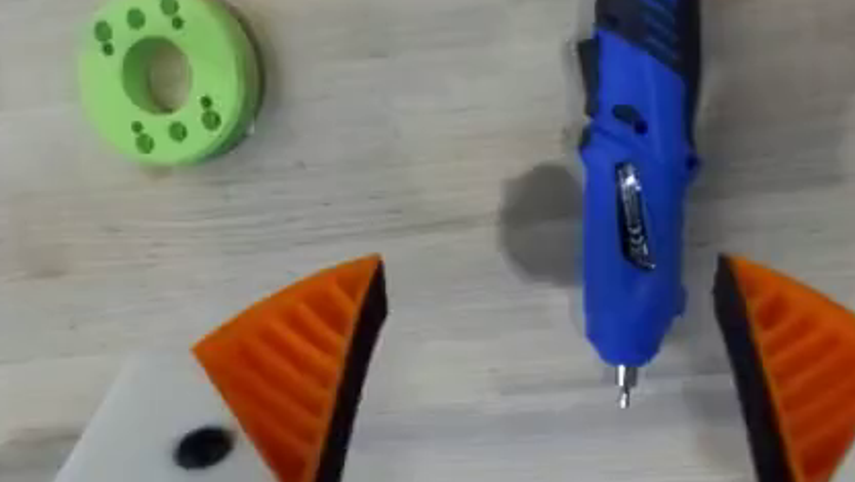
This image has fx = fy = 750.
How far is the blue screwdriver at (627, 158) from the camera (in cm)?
33.3
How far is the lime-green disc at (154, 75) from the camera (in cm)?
37.3
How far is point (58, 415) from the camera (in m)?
0.429
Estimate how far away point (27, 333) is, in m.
0.423
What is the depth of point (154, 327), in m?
0.413
